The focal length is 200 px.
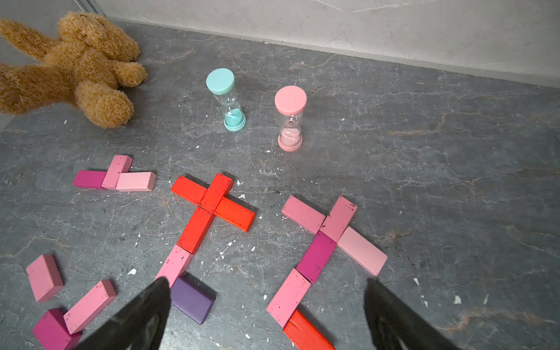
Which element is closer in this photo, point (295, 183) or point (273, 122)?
point (295, 183)

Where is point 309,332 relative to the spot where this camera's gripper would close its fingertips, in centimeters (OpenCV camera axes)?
(4.8, 12.9, 14.4)

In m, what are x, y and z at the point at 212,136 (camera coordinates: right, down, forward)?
(-0.112, -0.070, 0.381)

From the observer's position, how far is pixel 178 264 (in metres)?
0.282

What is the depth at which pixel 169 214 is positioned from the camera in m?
0.328

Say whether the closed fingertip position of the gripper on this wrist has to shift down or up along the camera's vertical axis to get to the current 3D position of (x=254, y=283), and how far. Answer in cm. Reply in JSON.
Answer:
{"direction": "down", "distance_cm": 9.1}

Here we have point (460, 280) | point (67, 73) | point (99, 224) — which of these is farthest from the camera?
point (67, 73)

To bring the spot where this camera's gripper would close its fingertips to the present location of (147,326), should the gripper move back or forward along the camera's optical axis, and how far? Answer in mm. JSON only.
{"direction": "back", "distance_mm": 17}

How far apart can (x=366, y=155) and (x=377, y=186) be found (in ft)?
0.178

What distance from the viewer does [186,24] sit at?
21.69 inches

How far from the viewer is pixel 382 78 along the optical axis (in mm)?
393

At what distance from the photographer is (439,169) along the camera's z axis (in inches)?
12.21

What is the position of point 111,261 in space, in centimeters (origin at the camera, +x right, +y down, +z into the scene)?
(-24.8, 12.6, 30.8)

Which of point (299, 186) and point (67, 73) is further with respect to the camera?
point (67, 73)

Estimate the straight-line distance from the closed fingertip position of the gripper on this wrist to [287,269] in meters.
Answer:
0.199

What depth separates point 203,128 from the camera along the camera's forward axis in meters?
0.391

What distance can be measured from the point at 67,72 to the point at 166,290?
0.516 meters

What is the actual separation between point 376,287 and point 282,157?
0.275 m

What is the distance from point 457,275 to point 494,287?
0.040m

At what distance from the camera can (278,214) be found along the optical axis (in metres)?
0.309

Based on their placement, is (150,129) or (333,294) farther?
(150,129)

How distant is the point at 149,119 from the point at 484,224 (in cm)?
59.9

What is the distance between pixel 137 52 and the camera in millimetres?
500

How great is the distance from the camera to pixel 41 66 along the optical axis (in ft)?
1.209

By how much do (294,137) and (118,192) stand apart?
32.8 centimetres

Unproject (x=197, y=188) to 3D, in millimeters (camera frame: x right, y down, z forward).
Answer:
(-120, 20, 328)

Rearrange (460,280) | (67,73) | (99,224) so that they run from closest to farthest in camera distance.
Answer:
(460,280) → (99,224) → (67,73)
